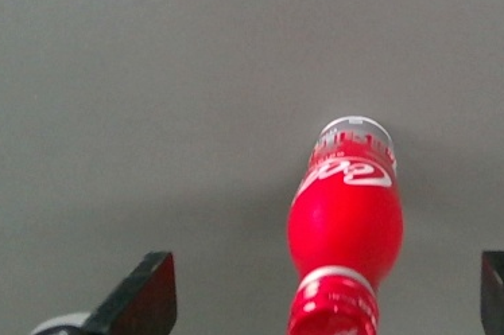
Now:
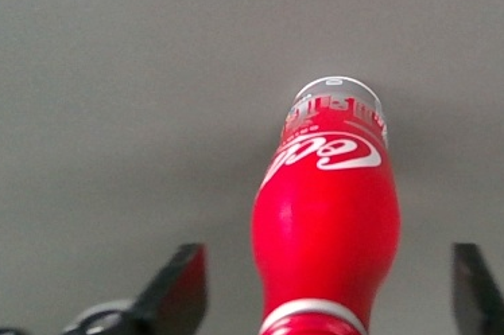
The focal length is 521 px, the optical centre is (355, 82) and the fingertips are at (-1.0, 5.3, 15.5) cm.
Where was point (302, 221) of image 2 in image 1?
[330, 218]
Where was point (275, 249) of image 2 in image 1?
[308, 238]
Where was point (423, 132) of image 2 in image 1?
[428, 171]
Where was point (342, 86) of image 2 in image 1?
[362, 125]
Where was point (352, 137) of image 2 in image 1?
[370, 163]
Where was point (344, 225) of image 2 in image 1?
[361, 224]
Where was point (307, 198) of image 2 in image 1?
[335, 203]
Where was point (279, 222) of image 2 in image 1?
[312, 219]
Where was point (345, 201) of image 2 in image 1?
[363, 208]
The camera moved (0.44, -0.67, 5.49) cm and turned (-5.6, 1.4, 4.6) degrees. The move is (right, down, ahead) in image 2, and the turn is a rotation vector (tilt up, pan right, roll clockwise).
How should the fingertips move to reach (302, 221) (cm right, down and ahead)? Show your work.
Match in image 1: (330, 218)
Lens distortion: small
Without the rotation = (330, 218) rotated by (5.6, -1.4, -4.6) degrees = (327, 167)
Shift in y = 167 - 221 = -54 px
Pixels from centre = 167 - 82 = 85 px
Depth = (focal length * move down - pixels from centre * move ahead) / shift = (521 * (-0.67) - 85 * 5.49) / (-54) = (-349.07 - 466.65) / (-54) = -815.72 / (-54) = 15.1 cm
Right of the camera = (x - centre x) * depth / focal length = (302 - 355) * 15.1 / 521 = -1.5 cm
Down from the camera = (y - centre y) * depth / focal length = (221 - 82) * 15.1 / 521 = 4.0 cm
Offset = (right, down, depth) - fingertips = (-1.5, 4.0, 15.1) - (-1.0, 5.3, 15.5) = (-0.5, -1.3, -0.4) cm
Is that point where the fingertips would close? maybe
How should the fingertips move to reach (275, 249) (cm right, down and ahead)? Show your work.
Match in image 1: (308, 238)
Lens distortion: small
Without the rotation = (308, 238) rotated by (5.6, -1.4, -4.6) degrees = (307, 188)
Shift in y = 188 - 249 = -61 px
Pixels from centre = 188 - 82 = 106 px
Depth = (focal length * move down - pixels from centre * move ahead) / shift = (521 * (-0.67) - 106 * 5.49) / (-61) = (-349.07 - 581.94) / (-61) = -931.01 / (-61) = 15.3 cm
Right of the camera = (x - centre x) * depth / focal length = (275 - 355) * 15.3 / 521 = -2.3 cm
Down from the camera = (y - centre y) * depth / focal length = (249 - 82) * 15.3 / 521 = 4.9 cm
Offset = (right, down, depth) - fingertips = (-2.3, 4.9, 15.3) - (-1.0, 5.3, 15.5) = (-1.3, -0.4, -0.2) cm
Is that point where the fingertips would close? yes
